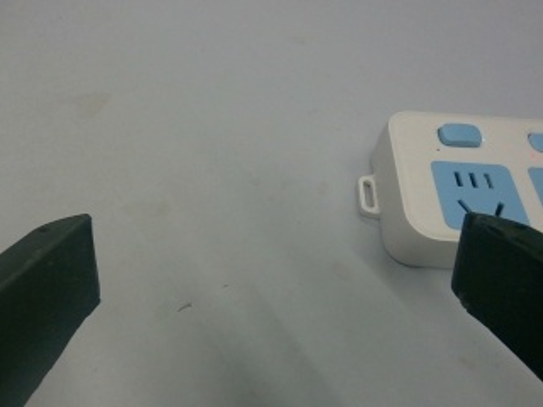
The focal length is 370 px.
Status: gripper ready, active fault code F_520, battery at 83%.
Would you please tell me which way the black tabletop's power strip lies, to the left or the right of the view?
The power strip is on the right, though the tabletop is actually a pale grey or white rather than black.
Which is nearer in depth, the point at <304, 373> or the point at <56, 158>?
the point at <304, 373>
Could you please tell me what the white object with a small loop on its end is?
It is a power strip.
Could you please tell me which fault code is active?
The fault code is F_520.
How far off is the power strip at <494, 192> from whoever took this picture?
0.162 m
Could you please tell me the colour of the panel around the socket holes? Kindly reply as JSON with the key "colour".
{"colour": "blue"}
